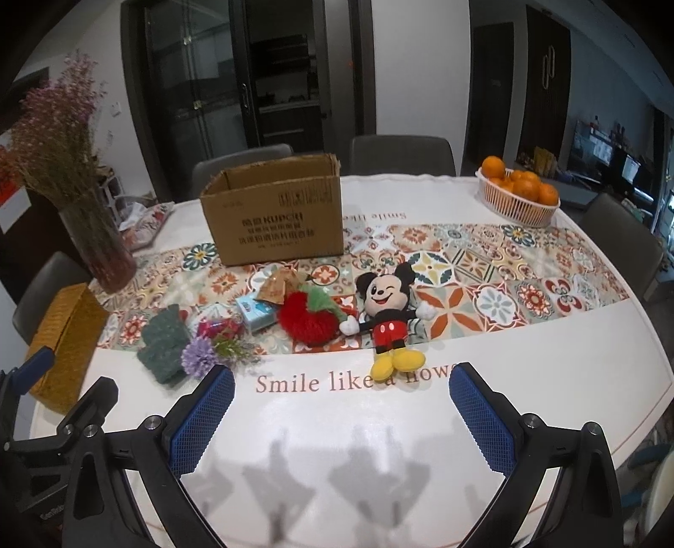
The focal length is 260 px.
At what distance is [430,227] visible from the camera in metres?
0.530

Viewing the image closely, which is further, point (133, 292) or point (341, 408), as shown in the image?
point (133, 292)

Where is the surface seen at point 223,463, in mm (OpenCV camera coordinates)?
(-130, 211, 218)

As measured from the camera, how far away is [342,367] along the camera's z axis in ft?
1.014

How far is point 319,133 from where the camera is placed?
304.3 centimetres

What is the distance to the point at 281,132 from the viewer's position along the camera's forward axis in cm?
301.0

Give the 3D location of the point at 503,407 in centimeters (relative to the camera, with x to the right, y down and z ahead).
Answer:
(5.8, 4.6, 6.9)

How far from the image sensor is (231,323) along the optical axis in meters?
0.338

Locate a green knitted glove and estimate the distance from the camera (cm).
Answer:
(162, 344), 29.7 cm

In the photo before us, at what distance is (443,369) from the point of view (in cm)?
29.4

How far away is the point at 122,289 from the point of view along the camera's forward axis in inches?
18.01

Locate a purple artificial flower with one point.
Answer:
[201,356]

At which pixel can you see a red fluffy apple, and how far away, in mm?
[309, 318], 310 mm

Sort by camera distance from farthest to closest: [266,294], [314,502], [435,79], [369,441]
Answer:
[435,79] → [266,294] → [369,441] → [314,502]

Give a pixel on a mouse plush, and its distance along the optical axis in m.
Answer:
(387, 312), 0.322 m

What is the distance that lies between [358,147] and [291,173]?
37.0cm

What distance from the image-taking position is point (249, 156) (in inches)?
29.47

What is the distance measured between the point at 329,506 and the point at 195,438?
21.4cm

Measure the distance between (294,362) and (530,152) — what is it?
10.023ft

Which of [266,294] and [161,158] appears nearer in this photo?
[266,294]

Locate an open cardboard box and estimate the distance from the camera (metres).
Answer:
(274,215), 0.403 metres

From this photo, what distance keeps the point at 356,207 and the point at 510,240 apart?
14.47 inches

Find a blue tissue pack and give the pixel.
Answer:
[253,312]
